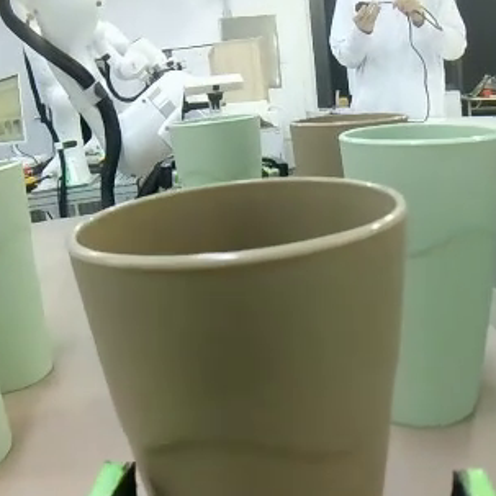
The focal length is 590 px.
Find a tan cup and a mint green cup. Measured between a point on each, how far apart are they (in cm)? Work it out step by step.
Tan cup: pixel (241, 302), depth ≈ 10.9 cm
Mint green cup: pixel (447, 167), depth ≈ 25.3 cm
Offset in the image plane ≈ 10.8 cm
Depth offset = 25.3 - 10.9 = 14.4 cm
Total distance = √(offset in the image plane² + depth offset²) = √(10.8² + 14.4²) = 18.0 cm
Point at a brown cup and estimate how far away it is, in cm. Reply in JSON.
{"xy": [313, 138], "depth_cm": 38.9}
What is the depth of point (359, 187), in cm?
15.3
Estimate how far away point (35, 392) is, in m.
0.40
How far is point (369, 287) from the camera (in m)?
0.12
